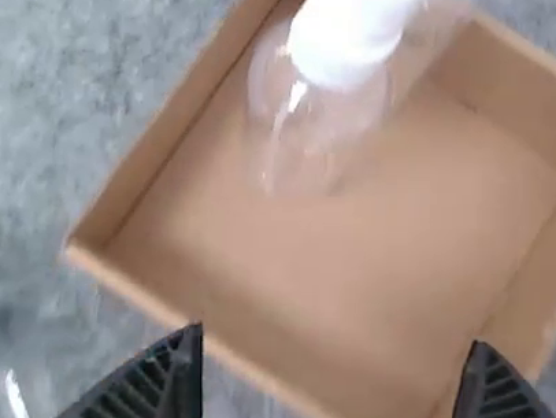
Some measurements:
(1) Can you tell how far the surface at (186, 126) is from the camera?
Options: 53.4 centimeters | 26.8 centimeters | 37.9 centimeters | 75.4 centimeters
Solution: 26.8 centimeters
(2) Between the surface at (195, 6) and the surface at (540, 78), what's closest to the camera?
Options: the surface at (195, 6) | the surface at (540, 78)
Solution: the surface at (540, 78)
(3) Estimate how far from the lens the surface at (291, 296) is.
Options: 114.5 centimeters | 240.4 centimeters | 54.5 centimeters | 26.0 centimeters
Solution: 26.0 centimeters
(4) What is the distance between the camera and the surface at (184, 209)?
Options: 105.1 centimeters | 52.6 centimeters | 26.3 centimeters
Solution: 26.3 centimeters
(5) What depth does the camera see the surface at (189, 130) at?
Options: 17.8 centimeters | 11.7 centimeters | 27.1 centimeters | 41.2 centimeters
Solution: 27.1 centimeters
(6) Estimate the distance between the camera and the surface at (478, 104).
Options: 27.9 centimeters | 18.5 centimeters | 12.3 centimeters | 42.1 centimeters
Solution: 27.9 centimeters
